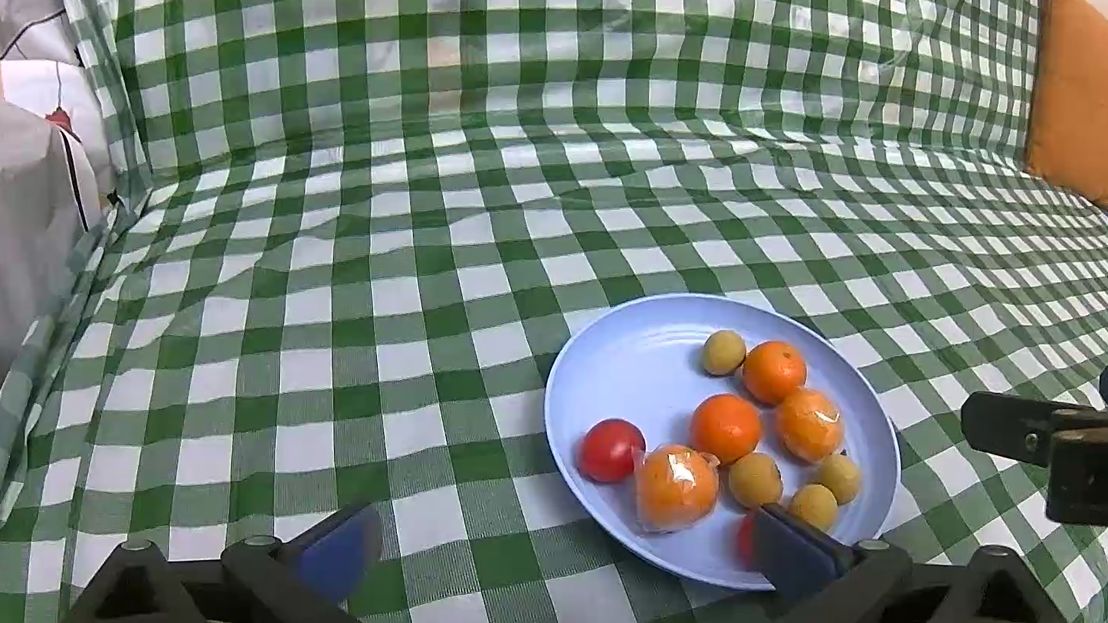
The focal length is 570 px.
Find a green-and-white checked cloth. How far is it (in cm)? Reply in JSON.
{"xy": [421, 112], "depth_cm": 52.8}
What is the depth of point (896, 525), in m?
0.27
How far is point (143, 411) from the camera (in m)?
0.27
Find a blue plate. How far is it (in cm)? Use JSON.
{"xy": [634, 365], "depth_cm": 33.6}
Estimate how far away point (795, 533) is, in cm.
10.8
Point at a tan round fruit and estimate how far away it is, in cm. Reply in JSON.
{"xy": [753, 475], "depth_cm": 26.6}
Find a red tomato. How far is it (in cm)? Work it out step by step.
Location: (608, 451)
Edges: (594, 480), (625, 420)
Size in pixels = √((625 - 594)² + (480 - 420)²) = 68 px
Actual size ≈ 3.3 cm
Depth = focal length · actual size / size in pixels = 570 · 3.3 / 68 = 27.7 cm
